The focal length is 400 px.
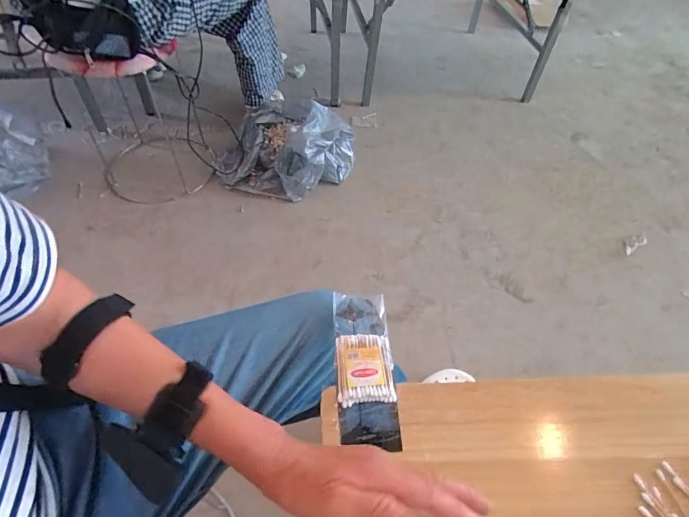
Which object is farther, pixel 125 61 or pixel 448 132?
pixel 448 132

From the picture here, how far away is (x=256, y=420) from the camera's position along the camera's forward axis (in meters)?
0.33

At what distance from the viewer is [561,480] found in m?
0.38

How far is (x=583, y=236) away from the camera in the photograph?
1268 millimetres

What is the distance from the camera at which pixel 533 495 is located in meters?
0.37

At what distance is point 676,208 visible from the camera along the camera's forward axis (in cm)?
128.6

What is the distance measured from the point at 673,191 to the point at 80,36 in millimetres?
1757

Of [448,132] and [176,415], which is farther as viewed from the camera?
[448,132]

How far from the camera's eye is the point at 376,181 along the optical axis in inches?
54.53

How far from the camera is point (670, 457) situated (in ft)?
1.31

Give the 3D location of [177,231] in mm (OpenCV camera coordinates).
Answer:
(-514, -84, 1241)

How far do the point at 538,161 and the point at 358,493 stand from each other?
1492mm

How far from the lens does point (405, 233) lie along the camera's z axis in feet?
4.19

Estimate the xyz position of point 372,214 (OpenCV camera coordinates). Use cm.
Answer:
(9.0, -14.1, 129.5)

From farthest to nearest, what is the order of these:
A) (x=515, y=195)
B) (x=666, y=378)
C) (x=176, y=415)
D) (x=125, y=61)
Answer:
(x=515, y=195) > (x=125, y=61) > (x=666, y=378) > (x=176, y=415)

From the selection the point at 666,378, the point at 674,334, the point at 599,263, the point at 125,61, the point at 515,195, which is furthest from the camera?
the point at 515,195

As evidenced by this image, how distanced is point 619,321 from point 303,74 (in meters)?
1.51

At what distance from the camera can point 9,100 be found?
136.6cm

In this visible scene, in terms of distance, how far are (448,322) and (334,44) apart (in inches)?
48.33

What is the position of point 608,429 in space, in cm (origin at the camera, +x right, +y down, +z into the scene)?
(27.1, 17.5, 41.5)

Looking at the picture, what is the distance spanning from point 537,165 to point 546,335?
699mm

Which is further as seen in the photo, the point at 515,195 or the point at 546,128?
the point at 546,128

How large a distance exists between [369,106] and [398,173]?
41.3cm
